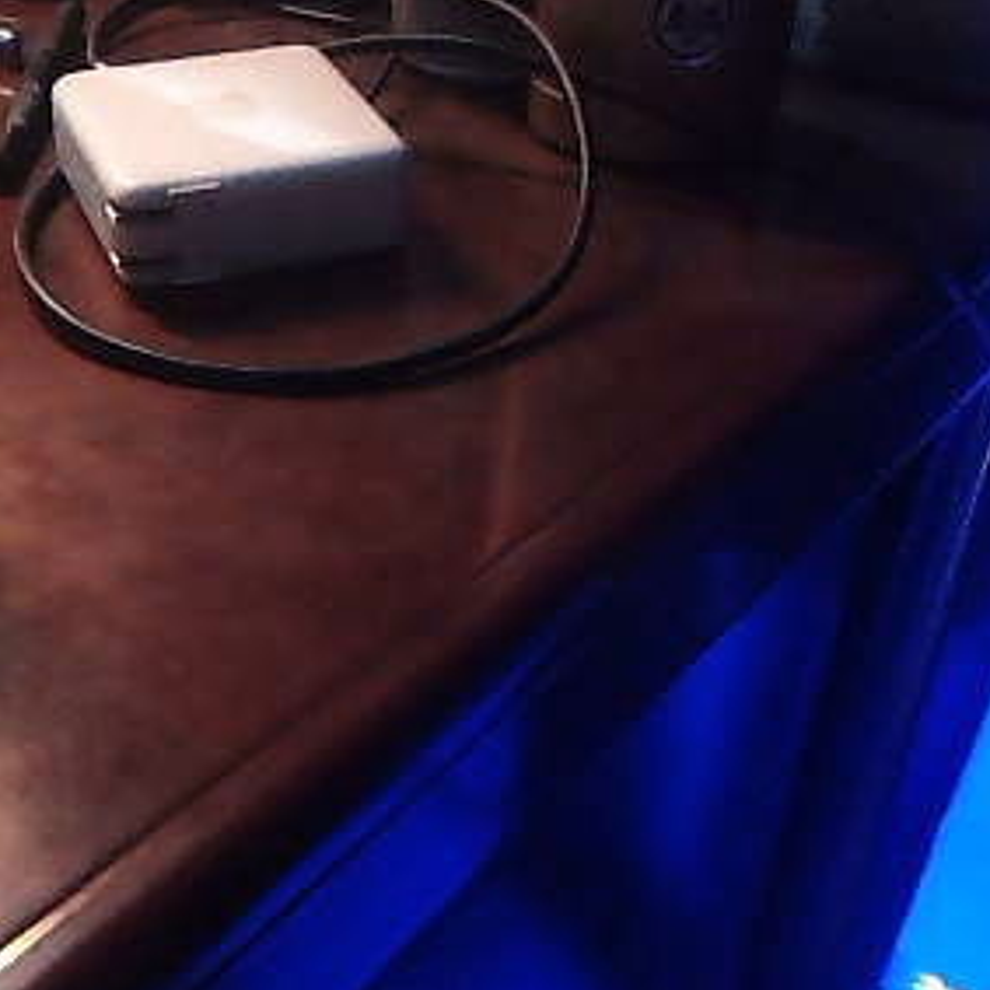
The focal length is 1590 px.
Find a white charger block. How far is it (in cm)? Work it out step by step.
Position in the image: (225, 162)
Edges: (72, 185), (401, 143)
Size in the image = sqrt((401 - 72)^2 + (185 - 143)^2) = 332 px
Real size ≈ 8.7 cm
Depth = focal length * real size / size in the image = 1590 * 8.7 / 332 = 41.7 cm
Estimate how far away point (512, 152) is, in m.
0.477
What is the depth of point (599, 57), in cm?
45.6
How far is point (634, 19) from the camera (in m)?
0.444
